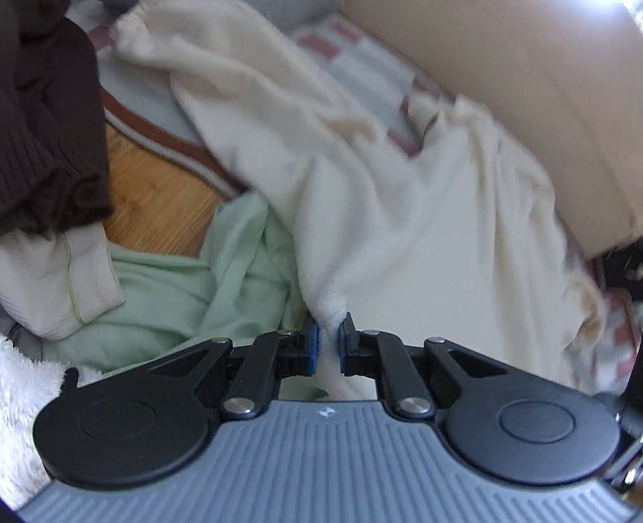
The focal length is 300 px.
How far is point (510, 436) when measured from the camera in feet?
0.161

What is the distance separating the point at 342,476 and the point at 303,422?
0.018 m

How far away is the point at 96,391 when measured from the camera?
0.190 feet

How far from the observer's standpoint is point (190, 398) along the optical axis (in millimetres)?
64

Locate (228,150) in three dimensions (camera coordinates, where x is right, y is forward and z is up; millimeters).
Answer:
(-87, 243, 101)

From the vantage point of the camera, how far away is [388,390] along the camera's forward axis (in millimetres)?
72

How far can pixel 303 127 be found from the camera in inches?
10.30

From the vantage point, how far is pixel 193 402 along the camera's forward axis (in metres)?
0.063

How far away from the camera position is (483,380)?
7.1 cm

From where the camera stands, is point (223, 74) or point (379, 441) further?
point (223, 74)

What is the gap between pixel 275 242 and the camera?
0.230 m

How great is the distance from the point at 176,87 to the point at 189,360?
0.280 metres

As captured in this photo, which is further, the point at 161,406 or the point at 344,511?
the point at 161,406

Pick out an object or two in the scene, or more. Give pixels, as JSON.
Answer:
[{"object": "beige box wall", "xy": [542, 100]}, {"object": "dark brown knit", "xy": [44, 120]}, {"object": "wooden floor", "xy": [152, 193]}, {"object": "cream fleece garment", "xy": [402, 209]}, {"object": "patterned blanket", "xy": [361, 64]}, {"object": "pale green garment", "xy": [193, 290]}]

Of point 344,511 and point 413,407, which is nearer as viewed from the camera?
point 344,511

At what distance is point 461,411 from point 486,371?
29 mm

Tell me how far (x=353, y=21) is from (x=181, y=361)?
2.258 ft

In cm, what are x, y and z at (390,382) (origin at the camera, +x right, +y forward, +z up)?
(1.7, 7.5, -3.2)
